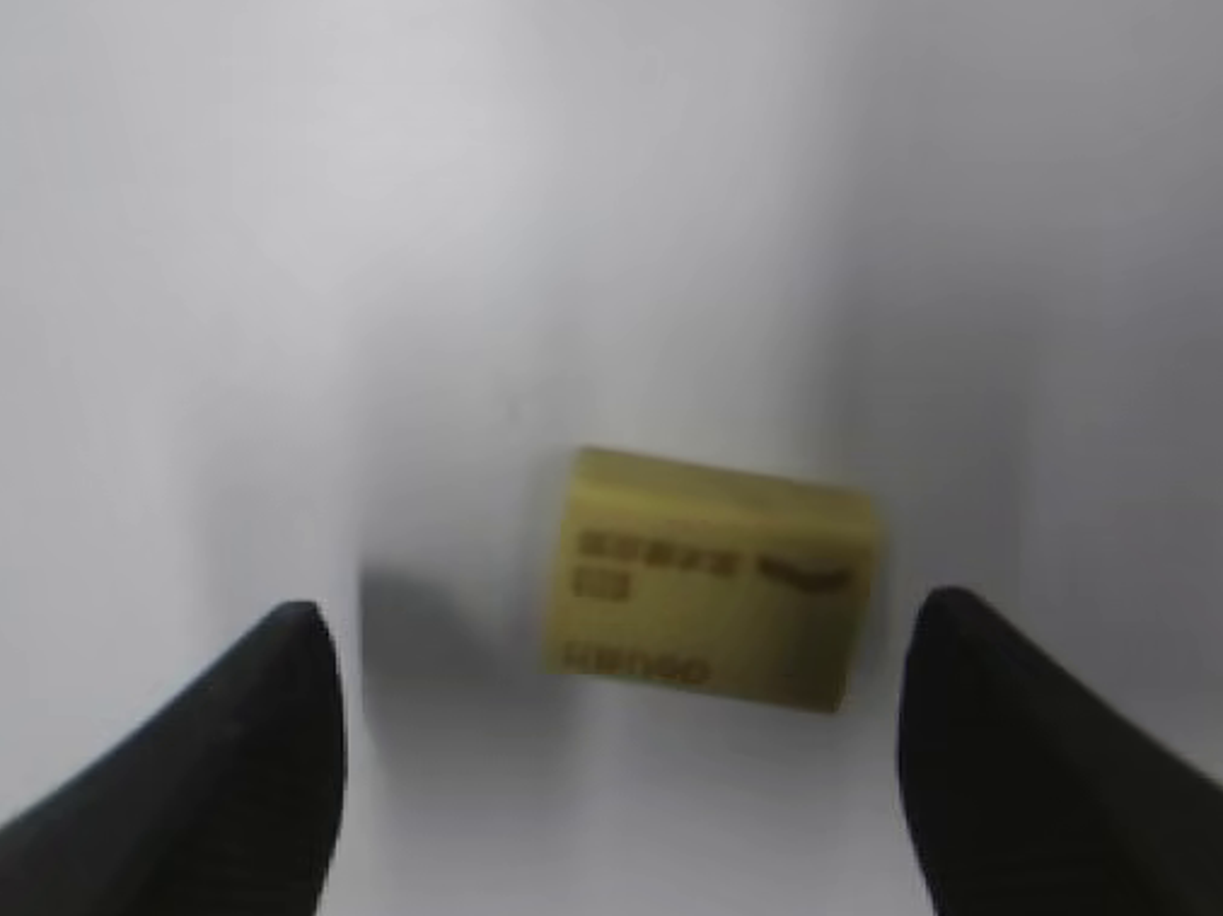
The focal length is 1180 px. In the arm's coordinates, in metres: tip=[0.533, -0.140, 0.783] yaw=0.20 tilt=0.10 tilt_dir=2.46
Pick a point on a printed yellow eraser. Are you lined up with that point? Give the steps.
Printed yellow eraser: pixel (716, 576)
Spot straight below the gripper: (632, 684)
Error right in the picture ≈ 0.008 m
Error up in the picture ≈ 0.015 m
Picture right, in the arm's axes = (cos(yaw), sin(yaw)) = (cos(0.20), sin(0.20)) = (0.980, 0.199)
Picture up, in the arm's axes = (-sin(yaw), cos(yaw)) = (-0.199, 0.980)
Move = error right * picture right + error up * picture up = 0.008 * (0.980, 0.199) + 0.015 * (-0.199, 0.980) = (0.005, 0.016) m
New position = tip + move = (0.533, -0.140) + (0.005, 0.016) = (0.538, -0.124) m
Length of the move = sqrt(0.005^2 + 0.016^2) = 0.017 m
Lined up (within 0.02 m)? 0.017 < 0.02, so yes
